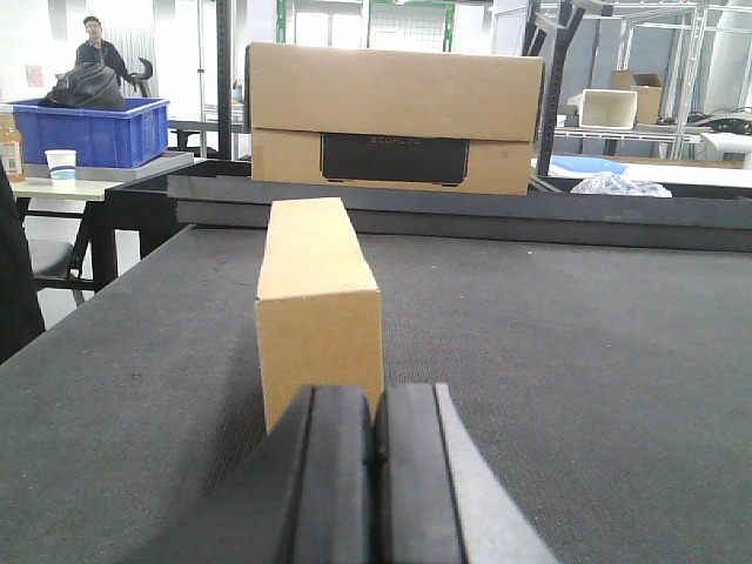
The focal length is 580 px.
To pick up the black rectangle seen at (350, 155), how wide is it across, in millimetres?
Approximately 70 millimetres.
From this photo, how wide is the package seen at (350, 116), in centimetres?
Approximately 20.9 centimetres.
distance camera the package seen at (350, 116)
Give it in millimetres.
Approximately 913 millimetres.
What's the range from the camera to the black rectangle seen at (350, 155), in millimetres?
Approximately 935 millimetres.
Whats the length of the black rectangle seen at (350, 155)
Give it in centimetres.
Approximately 23.7 centimetres.
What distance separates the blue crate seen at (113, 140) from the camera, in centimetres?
Approximately 150.4 centimetres.
